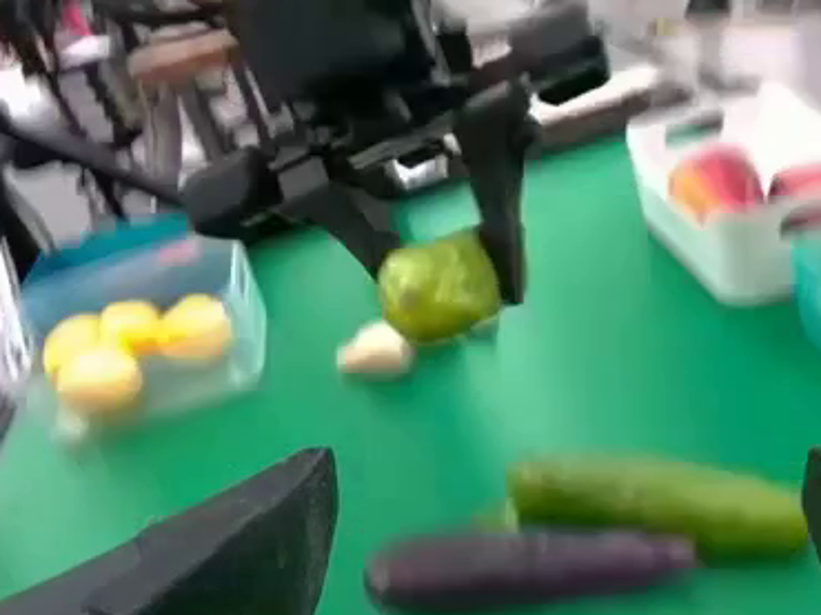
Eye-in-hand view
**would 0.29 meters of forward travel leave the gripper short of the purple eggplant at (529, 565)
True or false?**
false

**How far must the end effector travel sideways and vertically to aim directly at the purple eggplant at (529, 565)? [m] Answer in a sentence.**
Translate 0.002 meters to the left and 0.171 meters down.

